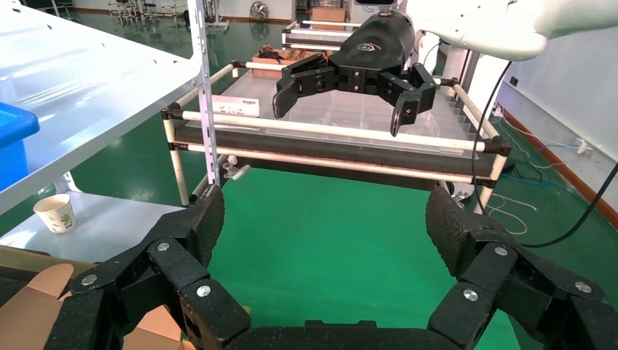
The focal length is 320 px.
Input: So which is further, the surface at (17, 150) or the surface at (150, 143)?
Output: the surface at (150, 143)
Input: Estimate the camera's range to the surface at (249, 214).
Output: roughly 69.8 cm
Input: Distance of the surface at (466, 124) from the lens?
Output: roughly 115.4 cm
Input: Give me the range from the camera to the surface at (91, 120).
Output: roughly 43.2 cm
Input: How far does the surface at (408, 138) lie from the point of view of this shot?
Output: roughly 94.4 cm
Input: How far apart, point to point, are the surface at (17, 150) and the surface at (288, 184)?
Output: roughly 55.2 cm
Input: Say the depth of the surface at (288, 184).
Output: roughly 80.4 cm
Input: dist the surface at (91, 120) to the surface at (249, 214)?
Output: roughly 35.2 cm
